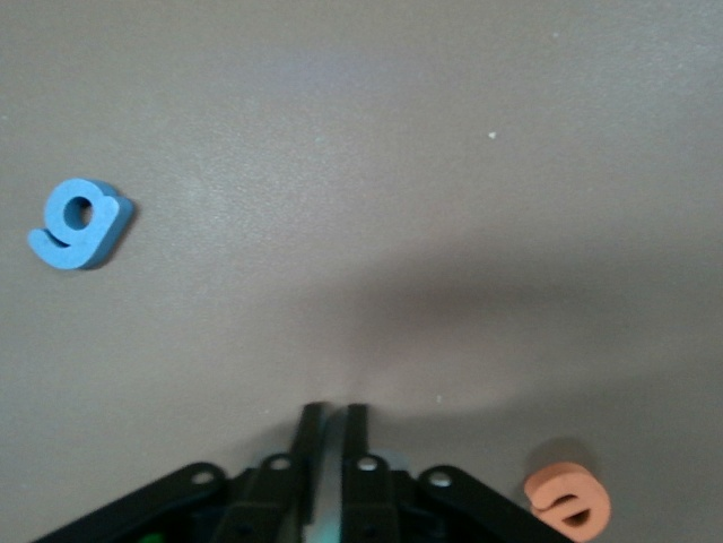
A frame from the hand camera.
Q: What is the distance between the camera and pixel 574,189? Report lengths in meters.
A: 0.149 meters
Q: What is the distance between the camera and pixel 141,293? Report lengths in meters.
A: 0.160 meters
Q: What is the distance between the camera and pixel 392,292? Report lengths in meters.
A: 0.155 meters
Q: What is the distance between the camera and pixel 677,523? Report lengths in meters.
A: 0.155 meters
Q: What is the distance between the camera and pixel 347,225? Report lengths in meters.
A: 0.154 meters
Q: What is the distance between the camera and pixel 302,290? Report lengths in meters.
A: 0.157 meters
